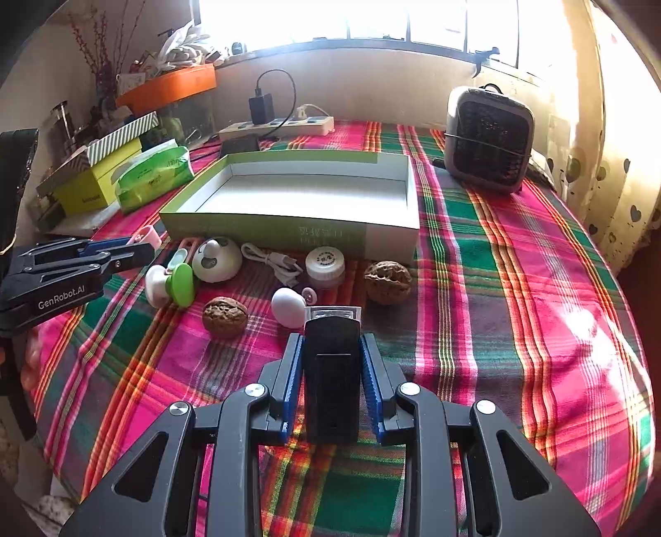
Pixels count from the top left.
gripper opening for the white cap: 2.6 centimetres
camera-to-white cap distance: 17.2 centimetres
3D dist the white cap near x=325, y=264 to the plaid tablecloth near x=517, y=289: 15.9 centimetres
